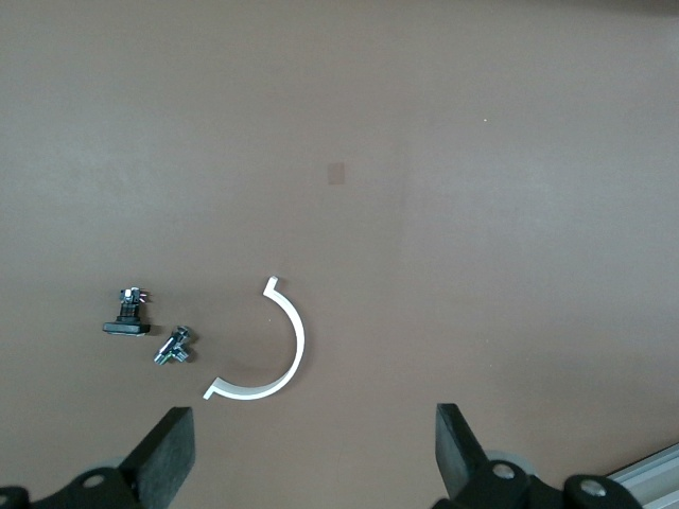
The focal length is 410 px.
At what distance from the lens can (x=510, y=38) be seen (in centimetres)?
54.7

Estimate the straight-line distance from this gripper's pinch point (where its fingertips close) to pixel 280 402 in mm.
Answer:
454

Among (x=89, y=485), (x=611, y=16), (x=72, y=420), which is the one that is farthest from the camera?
(x=72, y=420)

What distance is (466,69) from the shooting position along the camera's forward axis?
1.806 feet

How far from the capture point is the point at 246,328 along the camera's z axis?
581mm

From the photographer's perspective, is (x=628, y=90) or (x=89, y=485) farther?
(x=628, y=90)

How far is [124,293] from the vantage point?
566mm

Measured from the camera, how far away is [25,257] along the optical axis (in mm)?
576

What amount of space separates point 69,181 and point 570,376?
0.757 meters

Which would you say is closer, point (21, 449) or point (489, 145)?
point (489, 145)

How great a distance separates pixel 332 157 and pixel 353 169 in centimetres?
3.3

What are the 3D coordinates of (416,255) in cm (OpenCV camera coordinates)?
(10.2, -0.6, 57.1)

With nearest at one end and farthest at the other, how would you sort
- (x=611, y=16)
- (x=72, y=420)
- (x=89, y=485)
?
1. (x=89, y=485)
2. (x=611, y=16)
3. (x=72, y=420)

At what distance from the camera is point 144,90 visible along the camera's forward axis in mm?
557

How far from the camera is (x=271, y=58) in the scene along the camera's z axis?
1.812 ft

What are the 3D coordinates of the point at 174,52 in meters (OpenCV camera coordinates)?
(-0.228, -0.280, 0.553)

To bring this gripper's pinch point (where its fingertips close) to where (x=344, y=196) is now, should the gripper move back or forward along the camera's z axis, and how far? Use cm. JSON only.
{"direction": "forward", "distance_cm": 40.1}

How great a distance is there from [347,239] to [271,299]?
0.448 feet

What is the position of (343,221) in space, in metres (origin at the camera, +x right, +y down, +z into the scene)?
(0.001, -0.052, 0.568)

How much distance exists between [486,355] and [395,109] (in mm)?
365

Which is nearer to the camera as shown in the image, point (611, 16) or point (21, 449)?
point (611, 16)

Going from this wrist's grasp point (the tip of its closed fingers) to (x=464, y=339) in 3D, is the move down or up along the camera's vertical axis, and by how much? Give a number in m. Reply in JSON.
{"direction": "down", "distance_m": 0.052}

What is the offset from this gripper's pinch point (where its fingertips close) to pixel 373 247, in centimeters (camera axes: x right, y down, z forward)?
(5.3, -7.8, 40.6)

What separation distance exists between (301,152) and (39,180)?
36.9 cm

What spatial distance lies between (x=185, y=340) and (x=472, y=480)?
0.544m

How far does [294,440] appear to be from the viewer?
592mm

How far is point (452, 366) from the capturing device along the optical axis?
58.2 centimetres
